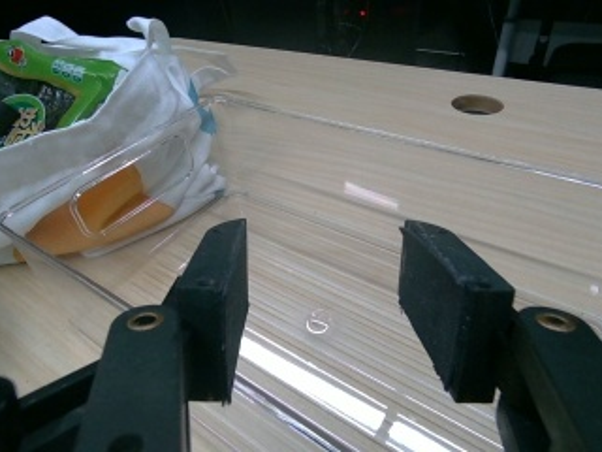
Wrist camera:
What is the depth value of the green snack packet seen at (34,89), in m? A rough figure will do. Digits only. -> 0.30
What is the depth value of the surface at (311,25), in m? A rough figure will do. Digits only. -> 1.75
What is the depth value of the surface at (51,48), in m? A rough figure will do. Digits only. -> 0.34
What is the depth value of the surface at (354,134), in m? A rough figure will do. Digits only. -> 0.39
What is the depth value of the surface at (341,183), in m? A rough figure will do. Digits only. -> 0.33
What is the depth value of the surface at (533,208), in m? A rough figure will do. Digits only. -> 0.29
